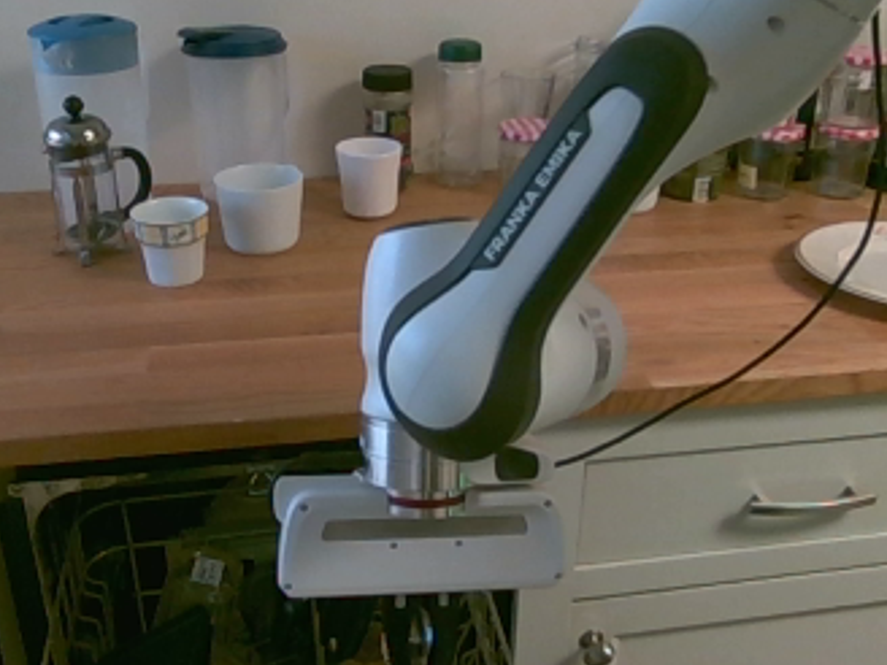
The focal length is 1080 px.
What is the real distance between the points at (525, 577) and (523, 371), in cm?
23.3
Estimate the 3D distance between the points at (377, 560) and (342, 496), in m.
0.05
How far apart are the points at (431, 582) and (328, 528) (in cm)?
8.1
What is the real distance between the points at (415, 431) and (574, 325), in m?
0.12
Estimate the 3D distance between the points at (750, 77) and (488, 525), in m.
0.35
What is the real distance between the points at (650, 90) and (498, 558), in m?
0.35
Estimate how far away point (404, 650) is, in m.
0.76
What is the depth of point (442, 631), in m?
0.76
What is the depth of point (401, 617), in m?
0.76
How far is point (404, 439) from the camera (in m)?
0.71
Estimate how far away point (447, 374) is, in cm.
58.7
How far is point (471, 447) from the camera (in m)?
0.60
